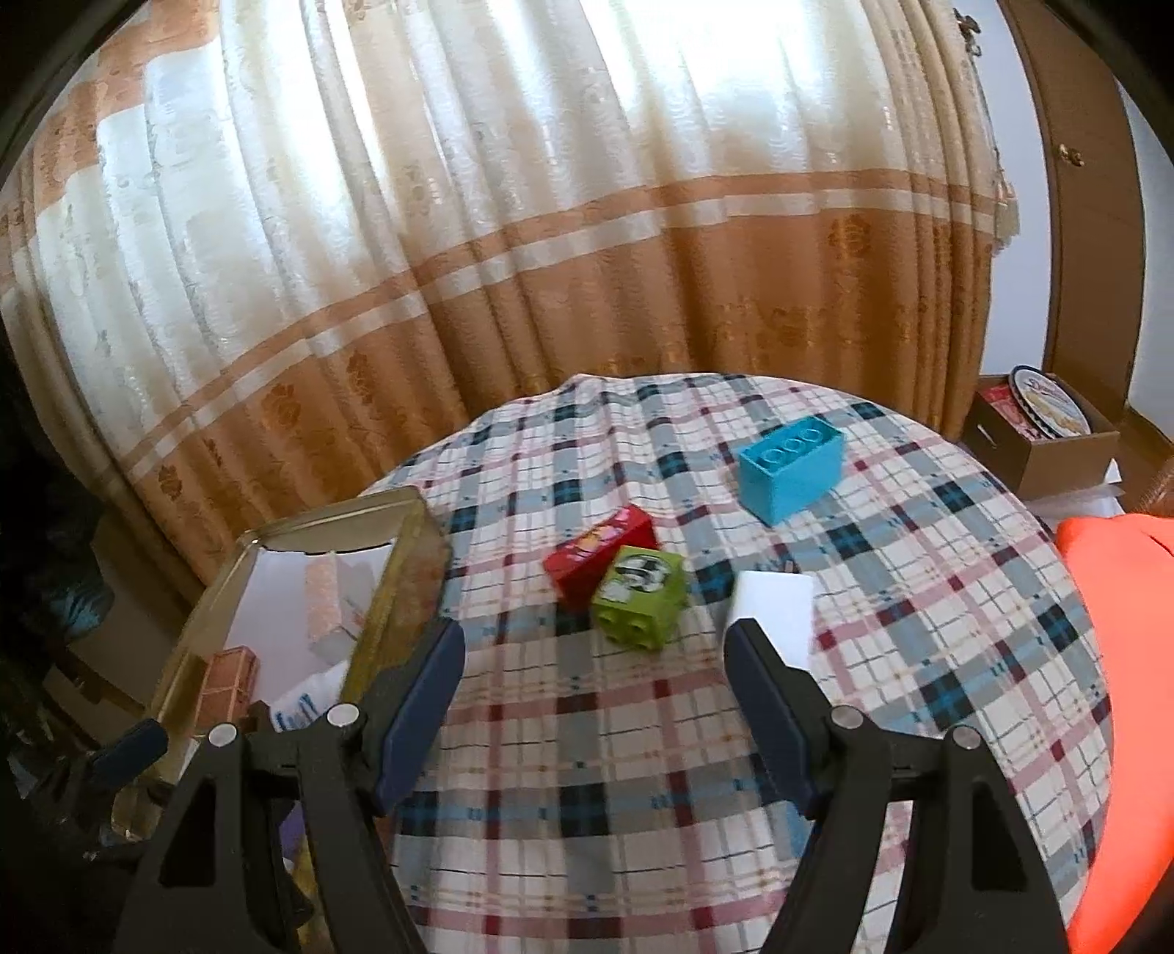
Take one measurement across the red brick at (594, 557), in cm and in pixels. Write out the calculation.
True span ≈ 6.3 cm
Edge pixels: (556, 591), (646, 513)
Span in pixels = √((646 - 556)² + (591 - 513)²) = 119 px
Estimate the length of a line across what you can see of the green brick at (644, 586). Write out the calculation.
True span ≈ 5.0 cm
Edge pixels: (623, 647), (657, 550)
Span in pixels = √((657 - 623)² + (647 - 550)²) = 103 px
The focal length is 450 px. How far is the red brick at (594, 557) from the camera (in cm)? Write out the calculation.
Depth = focal length · true span / span in pixels = 450 · 6.3 / 119 = 23.8 cm
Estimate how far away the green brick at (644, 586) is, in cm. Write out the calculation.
Depth = focal length · true span / span in pixels = 450 · 5.0 / 103 = 21.8 cm
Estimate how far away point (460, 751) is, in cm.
18.9
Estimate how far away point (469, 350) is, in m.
0.575
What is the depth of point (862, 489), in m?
0.244
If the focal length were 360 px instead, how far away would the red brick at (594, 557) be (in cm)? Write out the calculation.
Depth = focal length · true span / span in pixels = 360 · 6.3 / 119 = 19.1 cm
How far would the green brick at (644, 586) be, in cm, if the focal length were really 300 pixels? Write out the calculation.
Depth = focal length · true span / span in pixels = 300 · 5.0 / 103 = 14.6 cm
